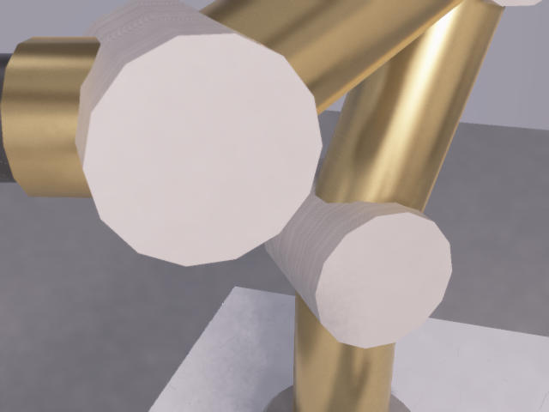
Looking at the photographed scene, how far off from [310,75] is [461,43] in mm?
141

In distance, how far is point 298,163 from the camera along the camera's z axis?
0.298m

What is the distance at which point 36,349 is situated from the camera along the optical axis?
7.480 feet

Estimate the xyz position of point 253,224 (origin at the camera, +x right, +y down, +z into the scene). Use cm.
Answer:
(-0.9, 0.8, 30.2)

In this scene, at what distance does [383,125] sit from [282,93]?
167 millimetres

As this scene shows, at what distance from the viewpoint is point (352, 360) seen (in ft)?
1.613

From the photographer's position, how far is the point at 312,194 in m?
0.480

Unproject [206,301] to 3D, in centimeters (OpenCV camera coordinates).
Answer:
(-25.4, 35.6, 256.5)

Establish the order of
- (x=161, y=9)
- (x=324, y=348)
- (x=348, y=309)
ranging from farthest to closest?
(x=324, y=348), (x=348, y=309), (x=161, y=9)

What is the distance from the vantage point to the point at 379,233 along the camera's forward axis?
0.434m

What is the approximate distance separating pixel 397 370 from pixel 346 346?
0.723ft

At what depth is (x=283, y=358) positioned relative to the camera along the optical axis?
702 mm

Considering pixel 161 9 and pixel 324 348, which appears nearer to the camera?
pixel 161 9

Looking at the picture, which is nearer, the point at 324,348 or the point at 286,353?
the point at 324,348

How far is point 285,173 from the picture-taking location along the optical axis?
0.976 feet

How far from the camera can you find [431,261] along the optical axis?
458 mm

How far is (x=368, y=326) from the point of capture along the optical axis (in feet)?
1.512

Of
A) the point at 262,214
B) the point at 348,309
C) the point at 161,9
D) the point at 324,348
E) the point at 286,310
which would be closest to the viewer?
the point at 262,214

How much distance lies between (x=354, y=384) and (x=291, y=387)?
118mm

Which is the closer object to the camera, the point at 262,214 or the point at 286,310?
the point at 262,214

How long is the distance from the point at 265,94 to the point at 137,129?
0.053 metres

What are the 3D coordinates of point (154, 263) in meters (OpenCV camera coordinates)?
(-0.492, 0.238, 2.829)

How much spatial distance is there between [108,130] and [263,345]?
1.618ft
